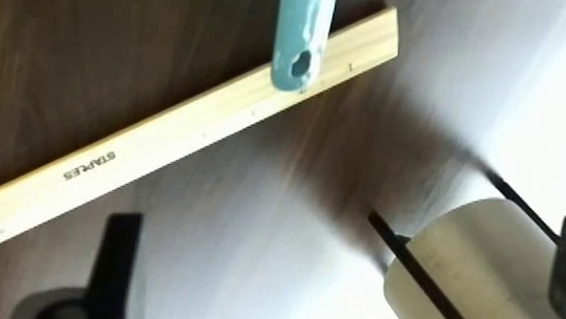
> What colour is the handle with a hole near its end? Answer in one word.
Teal
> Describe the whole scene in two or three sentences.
A wooden ruler lies diagonally across a dark brown wood-like surface, with the end of a teal handle resting over it. Black finger-like parts and a pale rounded object show along the lower part of the view. Bright light glares off the surface on the right.
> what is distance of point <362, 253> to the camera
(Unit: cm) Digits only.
49.0
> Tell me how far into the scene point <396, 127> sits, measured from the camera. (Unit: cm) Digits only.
42.0
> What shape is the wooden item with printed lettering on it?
Long, straight and flat
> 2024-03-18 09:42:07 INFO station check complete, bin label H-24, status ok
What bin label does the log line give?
H-24
